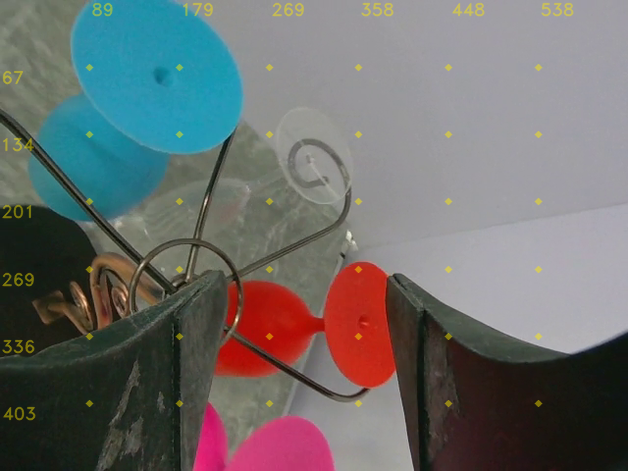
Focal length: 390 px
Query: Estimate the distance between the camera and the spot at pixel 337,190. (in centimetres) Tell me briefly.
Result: Looks like 24.5 centimetres.
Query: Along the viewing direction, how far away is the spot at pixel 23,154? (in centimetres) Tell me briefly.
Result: Maybe 40.8 centimetres.
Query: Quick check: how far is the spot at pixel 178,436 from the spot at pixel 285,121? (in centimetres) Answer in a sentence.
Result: It comes to 17.2 centimetres.
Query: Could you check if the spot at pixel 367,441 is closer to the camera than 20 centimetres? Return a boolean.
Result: False
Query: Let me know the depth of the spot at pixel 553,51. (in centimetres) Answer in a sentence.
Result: It's about 37.5 centimetres away.
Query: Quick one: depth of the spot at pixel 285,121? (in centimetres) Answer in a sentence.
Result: The camera is 22.2 centimetres from the spot at pixel 285,121.
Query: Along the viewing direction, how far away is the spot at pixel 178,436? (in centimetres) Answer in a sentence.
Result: It's roughly 9.6 centimetres from the lens.
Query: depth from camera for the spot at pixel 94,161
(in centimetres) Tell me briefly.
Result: 22.2 centimetres.
